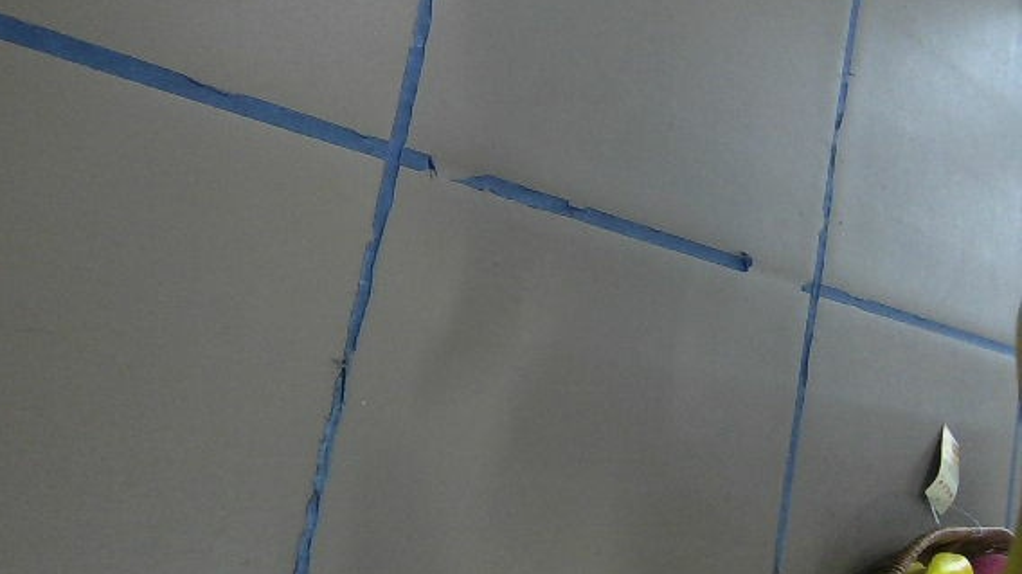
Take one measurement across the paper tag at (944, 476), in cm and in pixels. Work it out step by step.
Real size ≈ 7.2 cm
Endpoints: (935, 513), (955, 440)
Size in the image = √((955 − 935)² + (513 − 440)²) = 76 px
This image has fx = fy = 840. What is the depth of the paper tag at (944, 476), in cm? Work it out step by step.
Distance = focal length × real size ÷ size in the image = 840 × 7.2 ÷ 76 = 79.6 cm
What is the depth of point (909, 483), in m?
0.73
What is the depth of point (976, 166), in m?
0.81
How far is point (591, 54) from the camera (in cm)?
51.3
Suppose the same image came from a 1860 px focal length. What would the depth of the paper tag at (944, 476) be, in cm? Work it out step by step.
Distance = focal length × real size ÷ size in the image = 1860 × 7.2 ÷ 76 = 176.2 cm
